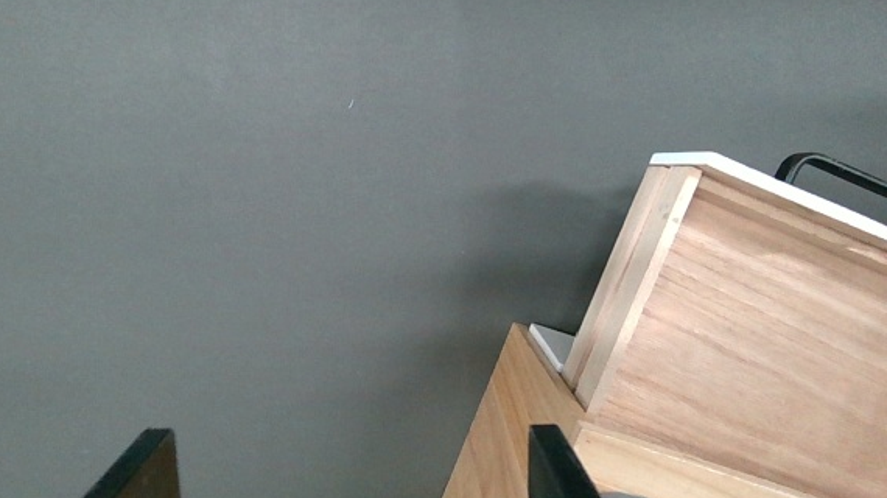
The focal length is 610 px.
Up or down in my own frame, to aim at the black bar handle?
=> up
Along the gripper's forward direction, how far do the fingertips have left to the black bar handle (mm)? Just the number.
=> 261
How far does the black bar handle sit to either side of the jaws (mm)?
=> right by 289
